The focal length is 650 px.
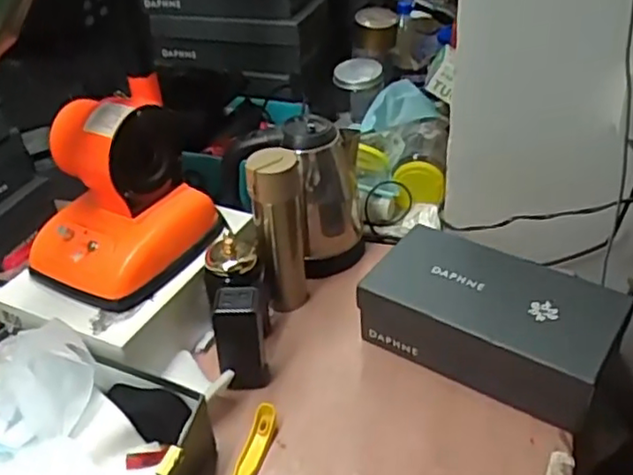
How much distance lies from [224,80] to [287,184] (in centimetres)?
42.1

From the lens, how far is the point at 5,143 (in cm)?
102.0

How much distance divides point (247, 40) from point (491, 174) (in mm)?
479

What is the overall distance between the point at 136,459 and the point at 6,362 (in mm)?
208

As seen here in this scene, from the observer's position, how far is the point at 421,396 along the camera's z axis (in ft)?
2.612

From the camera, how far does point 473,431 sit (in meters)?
0.760

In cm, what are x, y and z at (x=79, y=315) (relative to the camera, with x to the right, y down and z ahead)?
(-29.1, 9.6, 80.2)

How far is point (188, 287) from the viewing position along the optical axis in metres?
0.847

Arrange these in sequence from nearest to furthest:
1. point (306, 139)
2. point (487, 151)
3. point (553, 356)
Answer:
point (553, 356) → point (306, 139) → point (487, 151)

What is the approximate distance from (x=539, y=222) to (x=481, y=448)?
0.335 m

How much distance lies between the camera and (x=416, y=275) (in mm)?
831

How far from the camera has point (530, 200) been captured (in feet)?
3.758

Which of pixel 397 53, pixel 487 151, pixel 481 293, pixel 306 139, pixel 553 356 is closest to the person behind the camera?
pixel 553 356

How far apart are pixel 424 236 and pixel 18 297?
0.551 metres

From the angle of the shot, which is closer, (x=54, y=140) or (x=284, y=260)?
(x=54, y=140)

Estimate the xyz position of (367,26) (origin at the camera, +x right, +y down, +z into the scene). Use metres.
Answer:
(0.095, -0.392, 1.210)

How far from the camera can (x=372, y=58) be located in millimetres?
1218

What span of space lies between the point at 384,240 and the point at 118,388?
1.620 feet

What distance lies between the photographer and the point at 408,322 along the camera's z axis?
814 mm

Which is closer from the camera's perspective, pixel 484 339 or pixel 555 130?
pixel 484 339

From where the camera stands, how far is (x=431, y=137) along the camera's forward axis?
3.842 feet

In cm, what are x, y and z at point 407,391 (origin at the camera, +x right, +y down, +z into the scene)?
(11.2, 18.9, 80.4)
